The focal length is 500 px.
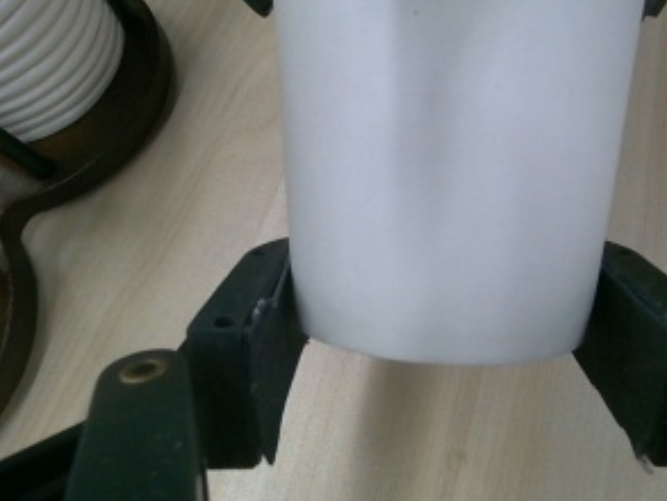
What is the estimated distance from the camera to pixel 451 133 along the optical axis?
62 millimetres

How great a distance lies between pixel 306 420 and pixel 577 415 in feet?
0.26

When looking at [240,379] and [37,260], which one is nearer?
[240,379]

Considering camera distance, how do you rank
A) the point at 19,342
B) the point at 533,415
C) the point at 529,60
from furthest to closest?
the point at 19,342
the point at 533,415
the point at 529,60

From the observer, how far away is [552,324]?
2.82 inches

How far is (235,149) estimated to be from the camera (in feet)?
0.60

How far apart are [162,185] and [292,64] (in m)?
0.12

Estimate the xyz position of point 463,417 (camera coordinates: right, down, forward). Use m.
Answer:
(0.039, 0.050, 0.144)

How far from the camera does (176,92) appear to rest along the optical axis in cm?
19.6

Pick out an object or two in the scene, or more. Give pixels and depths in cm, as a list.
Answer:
- smooth white cup (454,162): 6.3 cm

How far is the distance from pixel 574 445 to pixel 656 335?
0.09 m

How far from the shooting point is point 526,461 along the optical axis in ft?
0.45

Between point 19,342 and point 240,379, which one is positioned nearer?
point 240,379

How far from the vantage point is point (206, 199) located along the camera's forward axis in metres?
0.18

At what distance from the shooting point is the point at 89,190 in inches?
7.34

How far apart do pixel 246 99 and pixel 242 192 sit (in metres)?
0.04

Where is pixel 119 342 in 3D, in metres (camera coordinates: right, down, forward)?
(-0.068, 0.029, 0.167)

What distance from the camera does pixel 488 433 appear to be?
14.1 centimetres
